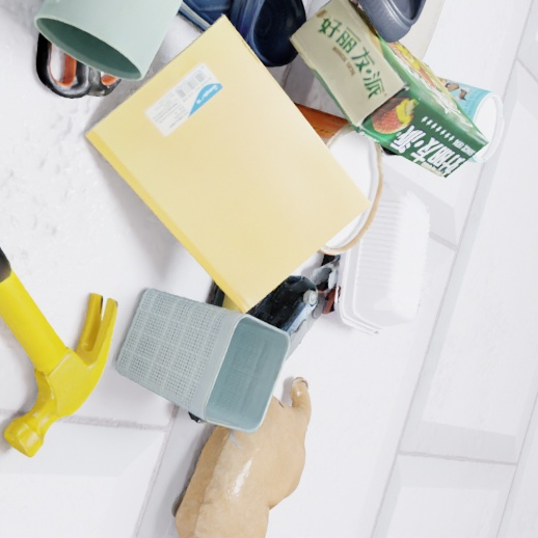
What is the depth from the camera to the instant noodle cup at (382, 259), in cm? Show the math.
Opposite edges: (394, 188), (370, 333)
Physical span across the line of sight: about 16.3 cm
Span in the image = sqrt((394 - 370)^2 + (333 - 188)^2) = 147 px
Focal length: about 950 px
Depth = focal length * physical span / span in the image = 950 * 16.3 / 147 = 105.3 cm
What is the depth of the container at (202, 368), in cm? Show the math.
Opposite edges: (127, 329), (276, 384)
Physical span across the line of sight: about 13.5 cm
Span in the image = sqrt((276 - 127)^2 + (384 - 329)^2) = 159 px
Depth = focal length * physical span / span in the image = 950 * 13.5 / 159 = 80.7 cm
